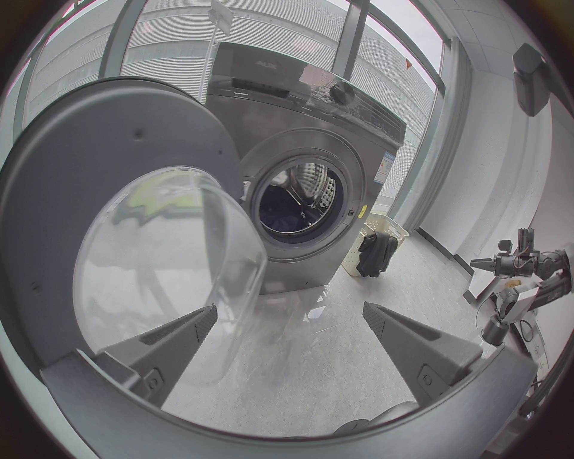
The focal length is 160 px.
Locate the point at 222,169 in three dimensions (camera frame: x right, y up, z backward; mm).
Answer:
(-100, 92, -219)

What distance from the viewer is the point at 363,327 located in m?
0.645

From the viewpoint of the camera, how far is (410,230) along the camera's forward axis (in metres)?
1.813

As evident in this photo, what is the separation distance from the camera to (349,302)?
76.2 cm

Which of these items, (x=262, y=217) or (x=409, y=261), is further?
(x=409, y=261)

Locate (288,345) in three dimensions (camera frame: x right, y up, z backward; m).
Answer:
(0.005, -0.462, -0.526)

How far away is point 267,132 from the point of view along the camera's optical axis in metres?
0.309

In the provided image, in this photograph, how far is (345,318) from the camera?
0.675m

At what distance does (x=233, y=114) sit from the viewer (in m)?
0.265

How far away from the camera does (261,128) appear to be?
299mm

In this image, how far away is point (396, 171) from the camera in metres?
1.590

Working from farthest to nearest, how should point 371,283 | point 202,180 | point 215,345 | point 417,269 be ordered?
point 417,269
point 371,283
point 215,345
point 202,180

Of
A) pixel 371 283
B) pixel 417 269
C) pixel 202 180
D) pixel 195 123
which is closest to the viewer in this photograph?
pixel 195 123

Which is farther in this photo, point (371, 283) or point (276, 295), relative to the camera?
point (371, 283)

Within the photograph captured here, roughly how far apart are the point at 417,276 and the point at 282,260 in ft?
4.306

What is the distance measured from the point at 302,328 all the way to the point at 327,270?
0.289m

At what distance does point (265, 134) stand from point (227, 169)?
0.146m

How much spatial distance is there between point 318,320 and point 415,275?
3.507 feet

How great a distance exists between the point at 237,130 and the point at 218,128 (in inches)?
5.69

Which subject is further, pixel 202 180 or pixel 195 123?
pixel 202 180

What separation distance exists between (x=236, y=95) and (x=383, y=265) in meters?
1.016

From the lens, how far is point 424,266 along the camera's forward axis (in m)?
1.252

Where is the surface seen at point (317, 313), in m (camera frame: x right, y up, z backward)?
(0.146, -0.402, -0.680)
